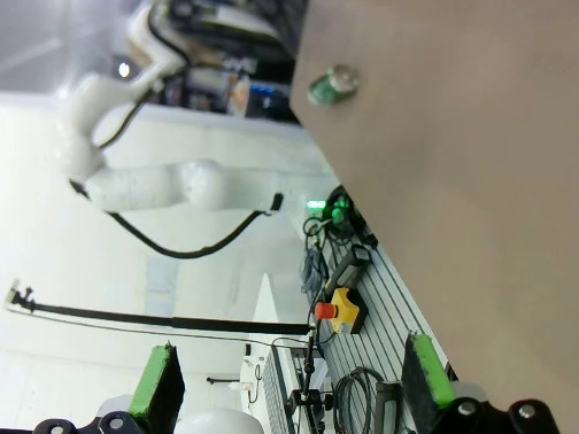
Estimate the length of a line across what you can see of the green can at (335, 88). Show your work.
Real size: about 5.6 cm
Endpoints: (325, 73), (342, 99)
Size in the image = sqrt((342 - 325)^2 + (99 - 73)^2) = 31 px
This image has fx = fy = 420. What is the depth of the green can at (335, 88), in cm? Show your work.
Depth = focal length * real size / size in the image = 420 * 5.6 / 31 = 75.9 cm
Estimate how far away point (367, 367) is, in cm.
81.1
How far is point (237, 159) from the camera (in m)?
2.070
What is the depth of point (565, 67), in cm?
25.9
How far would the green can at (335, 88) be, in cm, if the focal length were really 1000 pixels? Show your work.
Depth = focal length * real size / size in the image = 1000 * 5.6 / 31 = 180.6 cm
